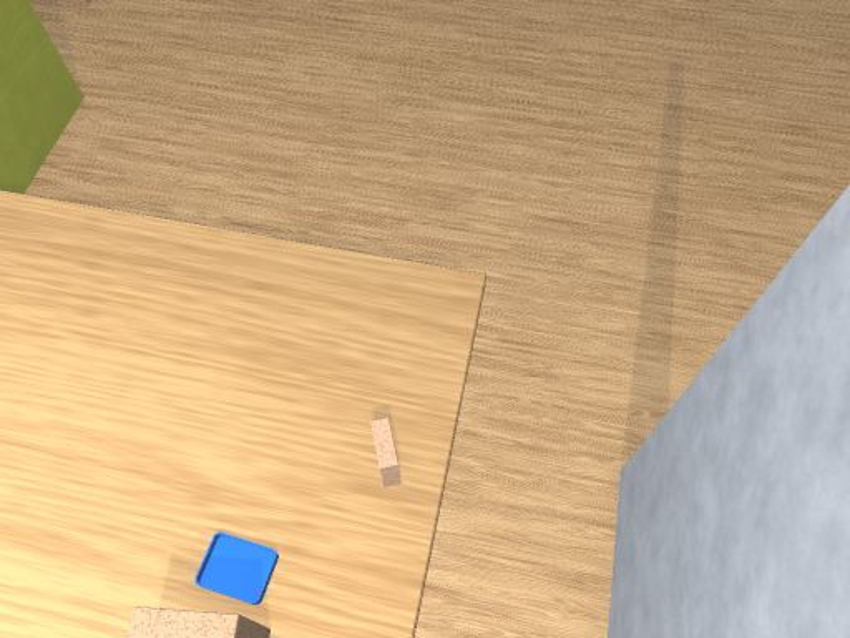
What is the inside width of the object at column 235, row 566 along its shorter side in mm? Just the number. 50
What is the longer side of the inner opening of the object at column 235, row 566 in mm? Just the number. 66
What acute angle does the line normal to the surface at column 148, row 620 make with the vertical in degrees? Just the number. 0
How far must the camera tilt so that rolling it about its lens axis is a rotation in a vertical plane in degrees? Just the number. 61
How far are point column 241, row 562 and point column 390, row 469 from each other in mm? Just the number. 182
